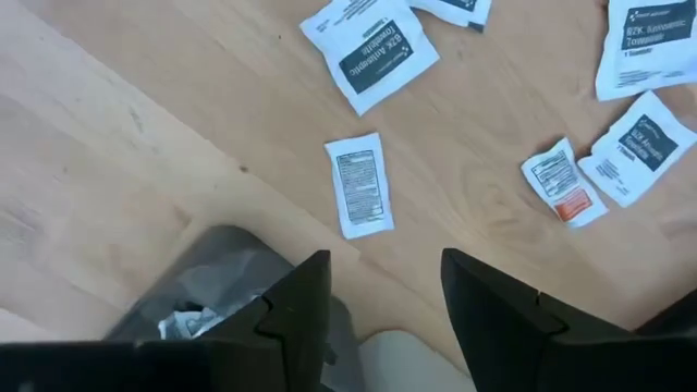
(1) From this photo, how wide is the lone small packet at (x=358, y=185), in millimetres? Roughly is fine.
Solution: approximately 32 millimetres
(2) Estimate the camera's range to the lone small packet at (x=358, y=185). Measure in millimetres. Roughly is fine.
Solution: approximately 211 millimetres
